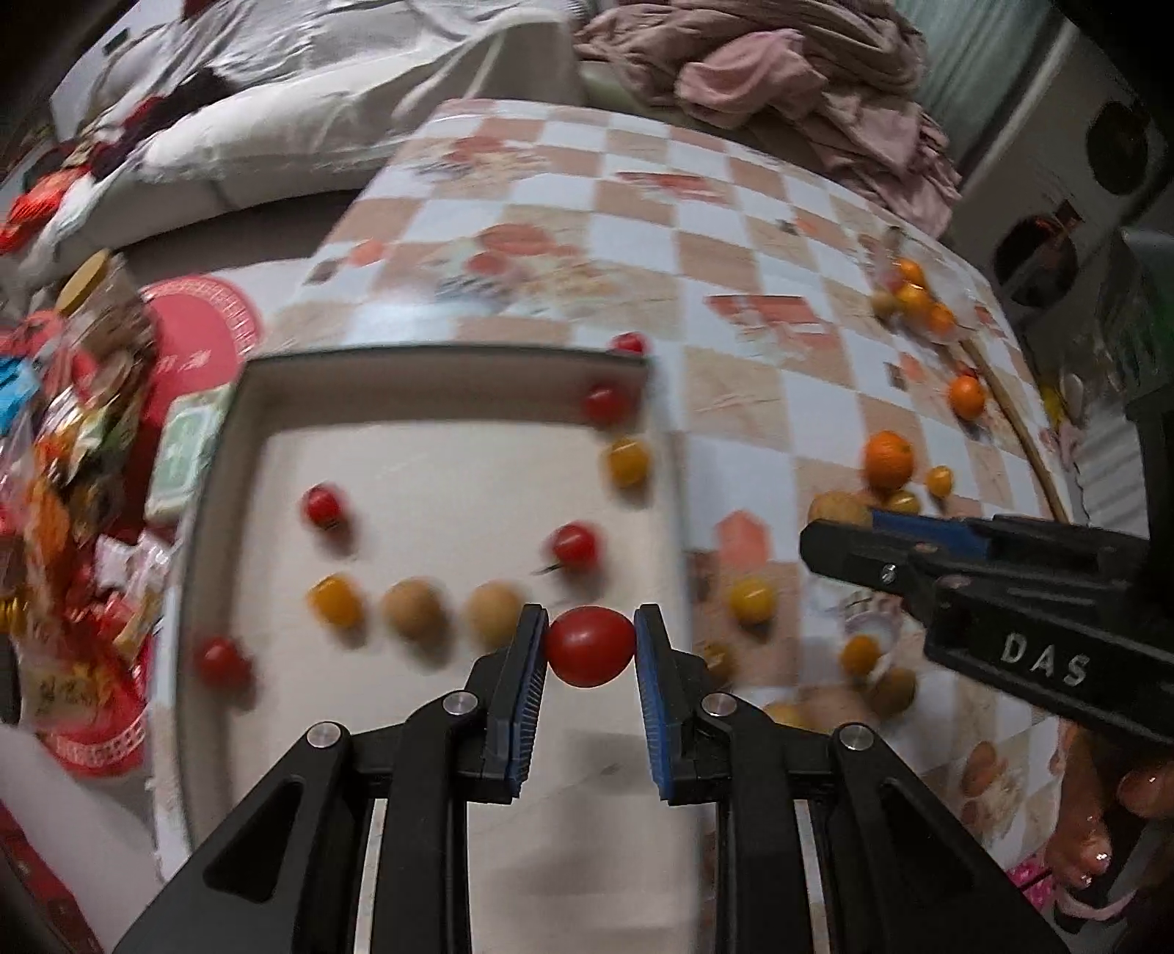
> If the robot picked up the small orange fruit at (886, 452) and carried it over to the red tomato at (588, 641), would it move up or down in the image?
Down.
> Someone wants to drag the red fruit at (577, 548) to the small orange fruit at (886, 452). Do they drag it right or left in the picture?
Right.
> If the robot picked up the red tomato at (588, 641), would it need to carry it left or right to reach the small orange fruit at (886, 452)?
Right.
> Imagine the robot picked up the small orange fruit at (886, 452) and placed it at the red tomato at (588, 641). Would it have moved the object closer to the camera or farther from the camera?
Closer.
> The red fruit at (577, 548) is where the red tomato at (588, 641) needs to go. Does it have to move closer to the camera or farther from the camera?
Farther.
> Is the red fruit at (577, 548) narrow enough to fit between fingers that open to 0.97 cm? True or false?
False.
